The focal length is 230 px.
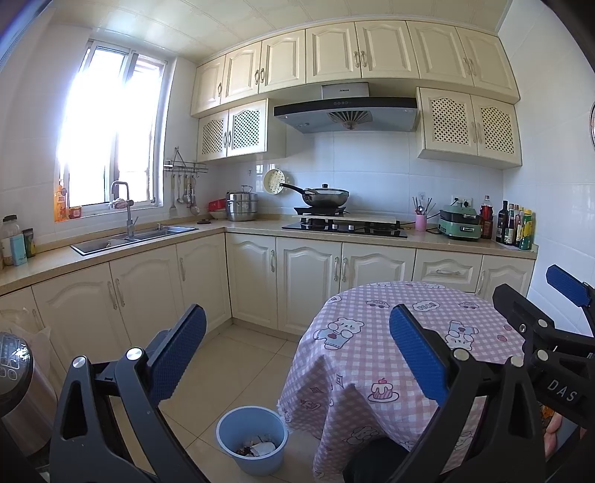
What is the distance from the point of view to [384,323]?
503 millimetres

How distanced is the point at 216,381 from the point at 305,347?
3.071 ft

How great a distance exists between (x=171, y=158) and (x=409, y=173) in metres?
1.891

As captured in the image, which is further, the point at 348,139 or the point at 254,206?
the point at 254,206

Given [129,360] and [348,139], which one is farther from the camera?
[348,139]

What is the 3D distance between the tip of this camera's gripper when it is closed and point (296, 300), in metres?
1.338

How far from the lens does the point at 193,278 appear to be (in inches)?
51.10

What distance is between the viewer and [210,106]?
159.3cm

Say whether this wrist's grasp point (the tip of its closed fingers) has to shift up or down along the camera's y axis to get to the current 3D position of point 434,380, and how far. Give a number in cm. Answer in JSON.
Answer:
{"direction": "down", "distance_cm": 2.0}

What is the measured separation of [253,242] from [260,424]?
1.070 metres

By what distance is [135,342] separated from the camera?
35.07 inches

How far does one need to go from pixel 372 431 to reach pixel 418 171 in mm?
1648

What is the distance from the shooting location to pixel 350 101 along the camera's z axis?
1.129 m

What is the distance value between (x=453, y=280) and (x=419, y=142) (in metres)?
0.928

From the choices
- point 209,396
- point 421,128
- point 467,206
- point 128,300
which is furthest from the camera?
point 467,206

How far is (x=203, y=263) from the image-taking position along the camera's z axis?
4.479 feet

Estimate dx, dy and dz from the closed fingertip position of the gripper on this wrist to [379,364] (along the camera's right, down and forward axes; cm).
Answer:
(15.2, 19.0, 22.9)

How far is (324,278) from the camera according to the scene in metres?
1.321

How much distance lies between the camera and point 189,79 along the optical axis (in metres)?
1.566

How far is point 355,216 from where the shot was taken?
1.403 meters

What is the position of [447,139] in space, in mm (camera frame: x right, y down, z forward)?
(931, -637, 1101)

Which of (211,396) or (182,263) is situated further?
(182,263)

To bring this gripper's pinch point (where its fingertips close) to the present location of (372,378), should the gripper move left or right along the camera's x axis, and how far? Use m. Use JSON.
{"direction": "right", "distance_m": 0.128}

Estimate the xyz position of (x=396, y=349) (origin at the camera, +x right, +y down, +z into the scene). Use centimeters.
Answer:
(20.4, 21.9, 40.2)

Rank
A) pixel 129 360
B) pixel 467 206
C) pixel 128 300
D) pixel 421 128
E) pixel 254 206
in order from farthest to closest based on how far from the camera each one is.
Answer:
pixel 254 206 > pixel 467 206 > pixel 421 128 > pixel 128 300 > pixel 129 360

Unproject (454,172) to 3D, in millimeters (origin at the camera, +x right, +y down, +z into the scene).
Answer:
(1172, -518, 1365)

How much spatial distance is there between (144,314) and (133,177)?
1.160 metres
